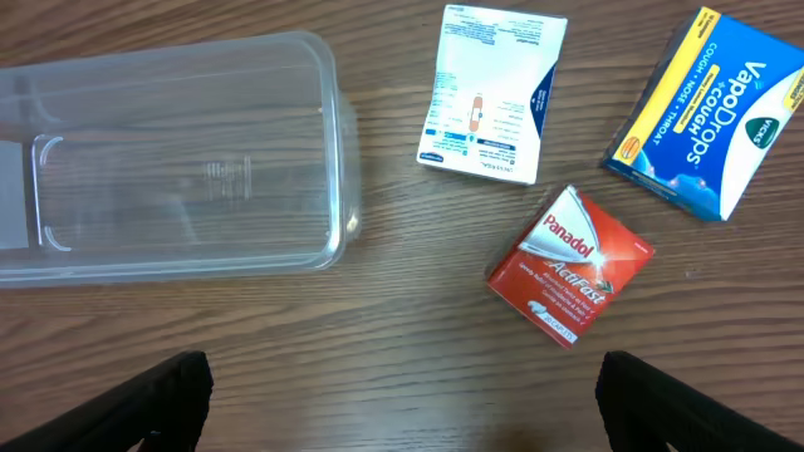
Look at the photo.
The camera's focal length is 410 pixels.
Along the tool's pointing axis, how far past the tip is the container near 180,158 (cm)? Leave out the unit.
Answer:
26.0
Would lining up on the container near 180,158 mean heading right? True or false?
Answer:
False
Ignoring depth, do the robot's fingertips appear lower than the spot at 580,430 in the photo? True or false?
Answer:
False
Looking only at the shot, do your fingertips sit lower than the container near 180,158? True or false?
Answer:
True
